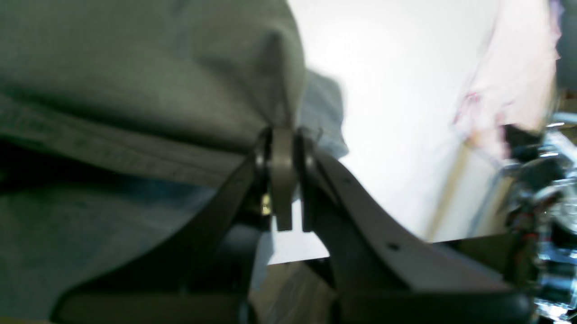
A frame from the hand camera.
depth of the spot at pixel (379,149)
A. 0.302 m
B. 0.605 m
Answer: A
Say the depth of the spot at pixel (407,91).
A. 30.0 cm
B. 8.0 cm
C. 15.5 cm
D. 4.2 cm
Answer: A
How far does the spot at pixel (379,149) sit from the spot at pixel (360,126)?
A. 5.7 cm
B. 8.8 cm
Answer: A
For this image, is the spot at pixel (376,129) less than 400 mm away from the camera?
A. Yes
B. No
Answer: A
